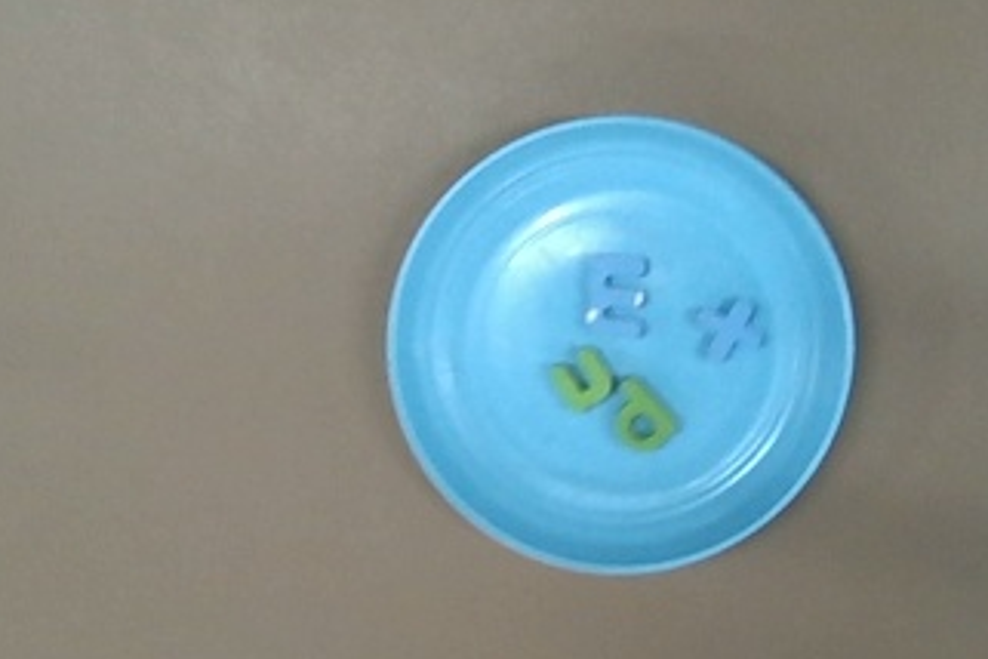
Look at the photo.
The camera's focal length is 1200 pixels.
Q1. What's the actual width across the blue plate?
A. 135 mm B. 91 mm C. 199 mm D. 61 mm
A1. C. 199 mm

